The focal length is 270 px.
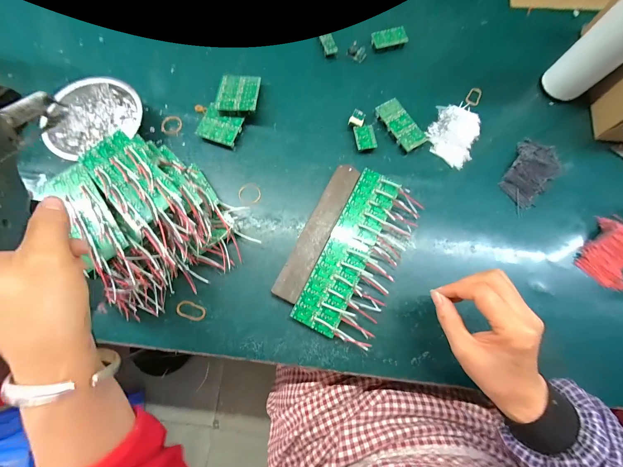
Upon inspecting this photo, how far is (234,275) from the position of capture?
0.34 meters

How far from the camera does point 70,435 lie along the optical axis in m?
0.18

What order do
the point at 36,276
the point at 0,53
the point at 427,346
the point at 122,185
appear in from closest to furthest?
the point at 36,276 < the point at 122,185 < the point at 427,346 < the point at 0,53

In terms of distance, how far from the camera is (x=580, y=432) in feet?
0.77

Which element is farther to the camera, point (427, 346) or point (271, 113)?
point (271, 113)

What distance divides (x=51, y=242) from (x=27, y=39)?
484 millimetres

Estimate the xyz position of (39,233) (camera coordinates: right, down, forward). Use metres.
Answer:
(-0.179, 0.000, 0.176)

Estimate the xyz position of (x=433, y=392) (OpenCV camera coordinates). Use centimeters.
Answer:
(17.4, 22.7, 38.0)

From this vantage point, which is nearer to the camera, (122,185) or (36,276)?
(36,276)

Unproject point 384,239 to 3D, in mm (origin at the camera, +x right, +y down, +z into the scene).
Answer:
(97, 9, 356)

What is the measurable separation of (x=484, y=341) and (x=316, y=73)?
42.8cm

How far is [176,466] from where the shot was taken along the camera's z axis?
0.26 m

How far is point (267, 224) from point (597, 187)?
1.586 feet

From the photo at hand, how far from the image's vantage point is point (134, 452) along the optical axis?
223 mm

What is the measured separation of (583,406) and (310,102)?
481 millimetres

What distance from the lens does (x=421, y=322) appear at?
33.7 cm

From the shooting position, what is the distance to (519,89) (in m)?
0.44

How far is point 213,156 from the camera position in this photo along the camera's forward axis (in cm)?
39.1

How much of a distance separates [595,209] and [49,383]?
0.62 m

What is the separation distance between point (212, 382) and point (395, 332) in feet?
2.81

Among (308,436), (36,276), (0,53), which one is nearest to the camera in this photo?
(36,276)

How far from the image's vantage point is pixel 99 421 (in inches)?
7.71
